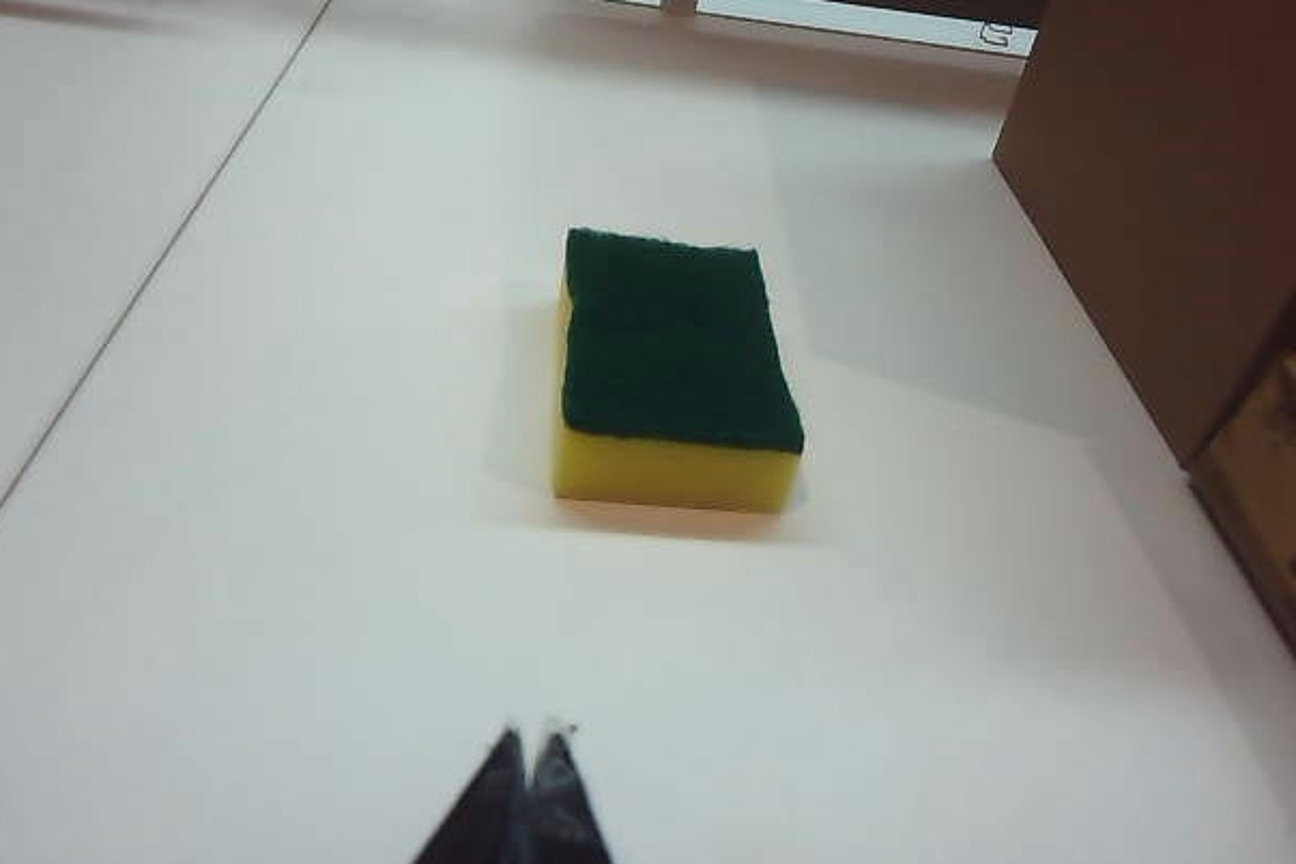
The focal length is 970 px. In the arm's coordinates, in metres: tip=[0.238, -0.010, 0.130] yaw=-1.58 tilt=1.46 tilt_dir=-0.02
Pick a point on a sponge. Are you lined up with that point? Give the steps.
Sponge: pixel (678, 405)
Where the gripper would land if lowered straight down: below the image
Gap right in the image ≈ 0.031 m
Gap up in the image ≈ 0.169 m
Image right, in the arm's axes = (cos(yaw), sin(yaw)) = (cos(-1.58), sin(-1.58)) = (-0.009, -1.000)
Image up, in the arm's axes = (-sin(yaw), cos(yaw)) = (1.000, -0.009)
Move = gap right · image right + gap up · image up = 0.031 · (-0.009, -1.000) + 0.169 · (1.000, -0.009) = (0.169, -0.033) m
Goal = tip + move = (0.238, -0.010) + (0.169, -0.033) = (0.407, -0.043) m
Length of the move = √(0.169² + (-0.033)²) = 0.172 m
Lined up (within 0.02 m)? 0.172 ≥ 0.02, so no
